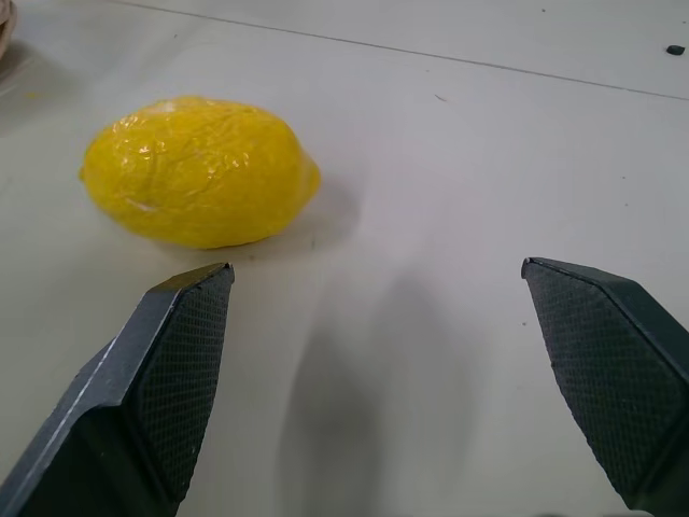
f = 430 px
(1) Now find how far the lemon at (201, 171) is from the surface at (286, 318). Say it as you would aloud.
Solution: two inches
(2) Now find how far the surface at (416, 368) is from the surface at (98, 365). Say it as you would aloud.
Solution: four inches
(3) Now find how far the surface at (228, 127) is from the surface at (299, 492). Say it as you would aloud.
Solution: four inches
(4) Now find how far the surface at (404, 268) is from the surface at (320, 187). Say it as you would aloud.
Solution: two inches
(5) how far away is the lemon at (201, 171) from the camera in this shot
Say it as you would aloud.
Solution: five inches
(6) The surface at (404, 268) is how far from the camera? Say it as you would aloud.
Solution: six inches
(7) hey which is further back, the surface at (320, 187) or the surface at (228, 127)
Solution: the surface at (320, 187)
